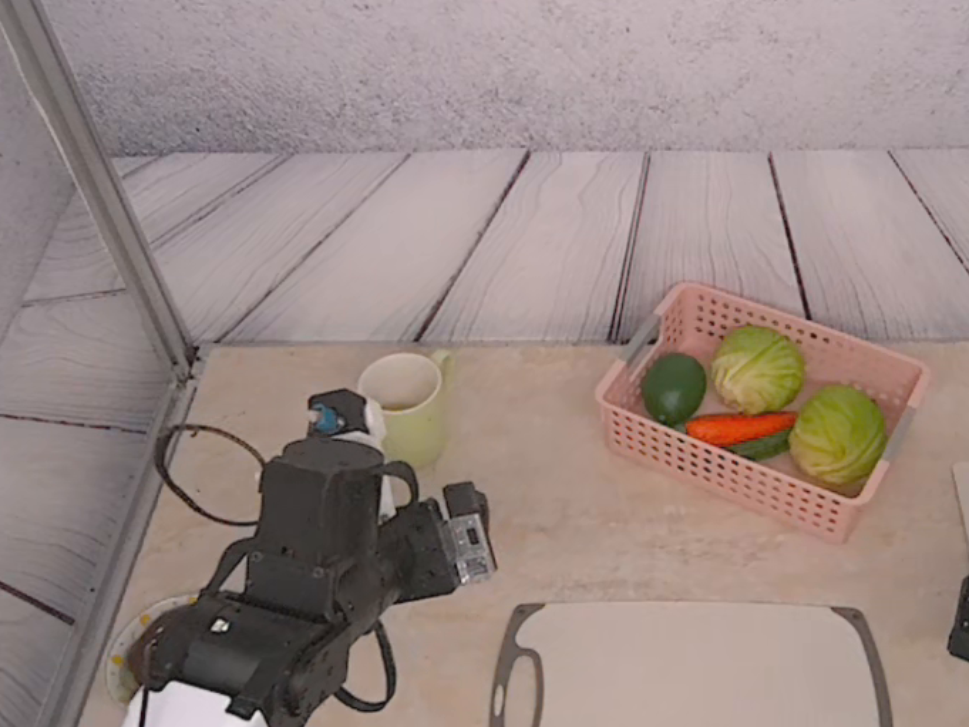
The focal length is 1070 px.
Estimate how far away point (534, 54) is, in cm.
100.1
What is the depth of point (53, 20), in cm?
96.8
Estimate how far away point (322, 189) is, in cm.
111.6
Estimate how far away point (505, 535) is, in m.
1.076
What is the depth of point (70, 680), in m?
1.015
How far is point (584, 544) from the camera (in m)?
1.073
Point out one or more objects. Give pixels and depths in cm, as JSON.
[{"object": "white grey-rimmed cutting board", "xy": [770, 710], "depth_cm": 94.7}, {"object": "pink plastic basket", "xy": [686, 320], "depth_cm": 121.6}, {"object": "dark red onion", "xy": [141, 652], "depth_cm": 91.9}, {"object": "orange carrot", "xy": [716, 431], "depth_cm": 112.8}, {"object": "dark green avocado", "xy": [672, 390], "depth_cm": 114.9}]
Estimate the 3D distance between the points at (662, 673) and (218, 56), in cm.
70.5
